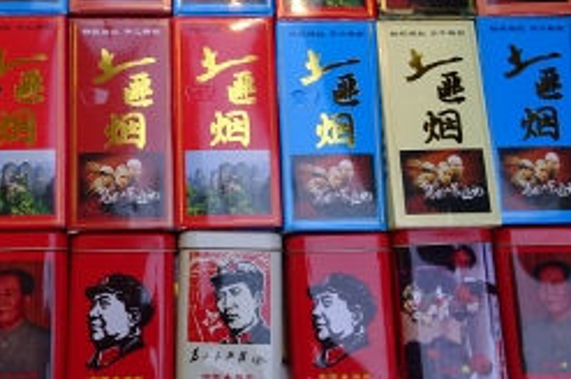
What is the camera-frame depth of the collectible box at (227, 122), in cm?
40.9
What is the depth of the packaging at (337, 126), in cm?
41.1
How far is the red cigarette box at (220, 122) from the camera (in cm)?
40.9
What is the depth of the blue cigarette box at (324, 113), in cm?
41.1
